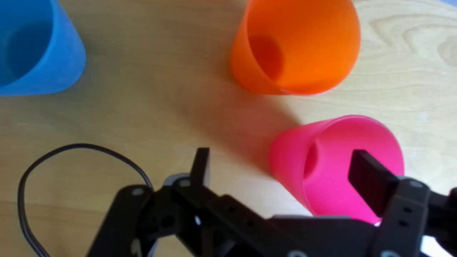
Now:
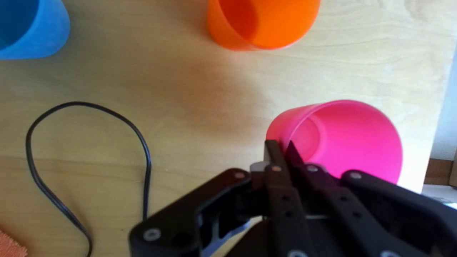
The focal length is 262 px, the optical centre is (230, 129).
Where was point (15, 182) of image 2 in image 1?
[2, 231]
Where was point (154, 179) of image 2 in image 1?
hidden
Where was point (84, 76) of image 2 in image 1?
[94, 115]
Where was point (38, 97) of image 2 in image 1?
[41, 136]
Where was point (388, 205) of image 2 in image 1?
on the gripper
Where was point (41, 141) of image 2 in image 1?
[39, 184]
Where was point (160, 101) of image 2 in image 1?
[173, 145]
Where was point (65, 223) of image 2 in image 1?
out of view
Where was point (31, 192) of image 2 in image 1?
[18, 243]
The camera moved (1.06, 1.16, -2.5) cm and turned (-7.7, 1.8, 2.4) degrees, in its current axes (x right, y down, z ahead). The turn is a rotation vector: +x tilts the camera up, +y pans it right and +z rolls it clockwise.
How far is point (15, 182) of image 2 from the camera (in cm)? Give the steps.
Match in image 1: (2, 231)
Lens distortion: small
With the camera's turn undone = (2, 231) rotated by (7.7, -1.8, -2.4) degrees = (2, 204)
Disparity in y = 204 - 182 = 22 px
Pixels from centre = 204 - 129 = 75 px
Depth = (focal length × move down - pixels from centre × move ahead) / disparity = (262 × 1.16 - 75 × (-2.5)) / 22 = (303.92 - (-187.5)) / 22 = 491.42 / 22 = 22.3 cm
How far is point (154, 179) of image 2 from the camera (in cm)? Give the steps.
Match in image 1: hidden, so can't triangulate
Depth ≈ 25.6 cm
